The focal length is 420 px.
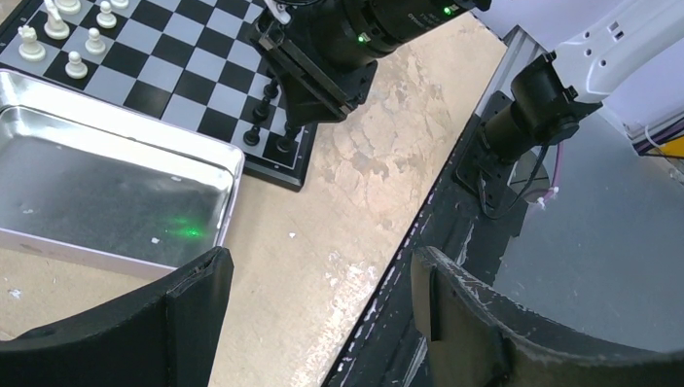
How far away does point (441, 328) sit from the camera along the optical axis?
118 millimetres

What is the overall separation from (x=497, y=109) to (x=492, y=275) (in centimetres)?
25.4

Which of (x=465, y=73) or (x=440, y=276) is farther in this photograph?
(x=465, y=73)

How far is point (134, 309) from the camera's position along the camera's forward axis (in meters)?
0.088

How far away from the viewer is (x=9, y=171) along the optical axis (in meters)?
0.318

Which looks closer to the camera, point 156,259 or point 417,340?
point 156,259

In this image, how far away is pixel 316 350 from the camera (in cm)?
36.5

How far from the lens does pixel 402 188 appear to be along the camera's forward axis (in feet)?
1.572

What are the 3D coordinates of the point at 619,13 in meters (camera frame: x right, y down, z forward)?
(0.260, -0.169, 0.380)

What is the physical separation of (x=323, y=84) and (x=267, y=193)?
13.9 centimetres

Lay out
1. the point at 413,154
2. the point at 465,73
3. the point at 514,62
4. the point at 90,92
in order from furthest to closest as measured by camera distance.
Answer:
the point at 514,62 > the point at 465,73 > the point at 413,154 > the point at 90,92

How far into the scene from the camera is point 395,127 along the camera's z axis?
1.681 feet

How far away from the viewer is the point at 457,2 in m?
0.233

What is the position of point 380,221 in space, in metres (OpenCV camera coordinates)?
(0.042, 0.029, 0.448)

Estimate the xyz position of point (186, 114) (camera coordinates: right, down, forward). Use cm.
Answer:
(-14.3, -7.3, 38.5)

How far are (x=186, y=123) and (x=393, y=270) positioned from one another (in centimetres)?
24.5

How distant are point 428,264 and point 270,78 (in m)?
0.355

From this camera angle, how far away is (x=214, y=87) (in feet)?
1.339

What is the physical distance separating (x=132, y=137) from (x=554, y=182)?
0.530 m

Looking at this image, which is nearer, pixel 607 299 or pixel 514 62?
pixel 607 299

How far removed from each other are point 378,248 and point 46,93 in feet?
1.042

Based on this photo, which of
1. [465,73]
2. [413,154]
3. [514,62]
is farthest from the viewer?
[514,62]

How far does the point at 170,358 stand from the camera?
3.82 inches
